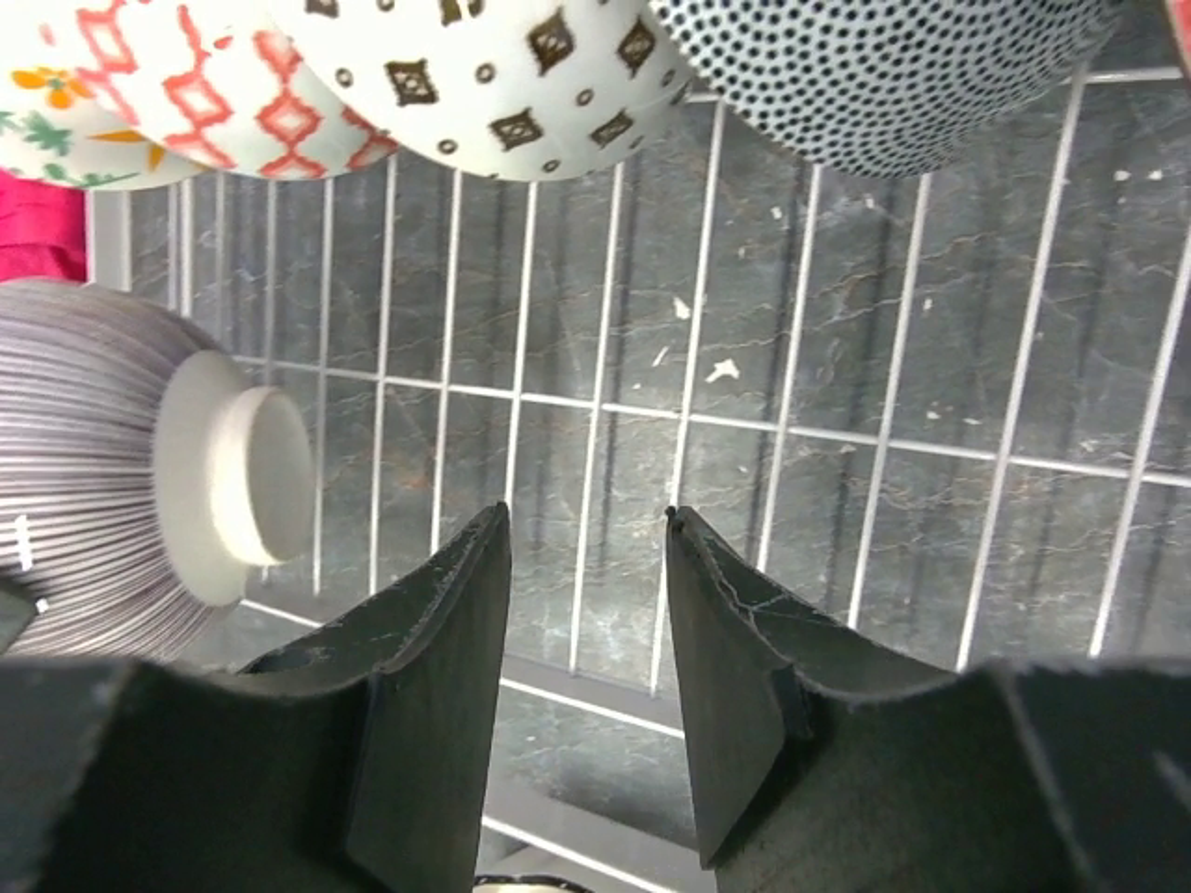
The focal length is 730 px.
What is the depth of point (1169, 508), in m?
0.20
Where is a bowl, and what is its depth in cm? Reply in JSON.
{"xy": [527, 88], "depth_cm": 14.2}
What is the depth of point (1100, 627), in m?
0.20
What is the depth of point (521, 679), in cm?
29.0
